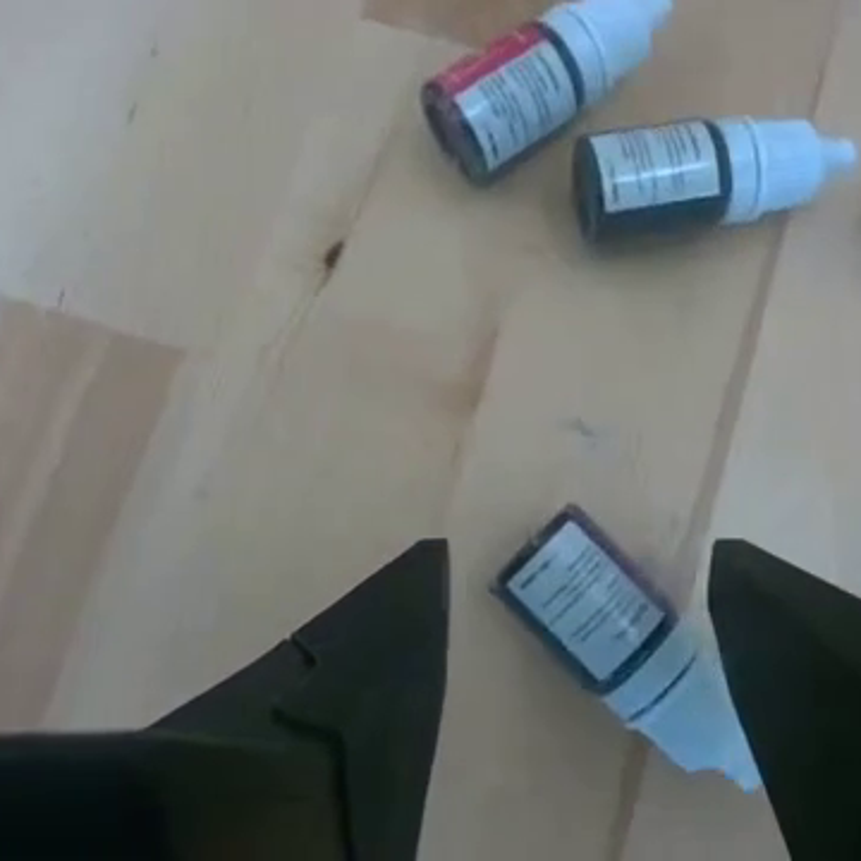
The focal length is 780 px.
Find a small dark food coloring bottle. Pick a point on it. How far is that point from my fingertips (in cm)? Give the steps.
Where the fingertips would meet: at (582, 567), depth ≈ 10.9 cm
Small dark food coloring bottle: at (692, 175), depth ≈ 12.6 cm
Forward = object depth − fingertip depth = 12.6 − 10.9 = 1.7 cm
Right of the fingertips ≈ 2.0 cm
Down from the fingertips ≈ -6.0 cm
Total distance = √(forward² + right² + down²) = √(1.7² + 2.0² + (-6.0)²) = 6.5 cm
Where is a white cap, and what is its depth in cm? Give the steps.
Pixel: (788, 159)
Opposite edges: (787, 120), (791, 206)
Size in the image = √((791 − 787)² + (206 − 120)²) = 86 px
True size ≈ 1.4 cm
Depth = focal length × true size / size in the image = 780 × 1.4 / 86 = 12.7 cm
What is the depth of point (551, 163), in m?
0.14
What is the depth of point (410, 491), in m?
0.13
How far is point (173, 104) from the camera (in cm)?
14.6
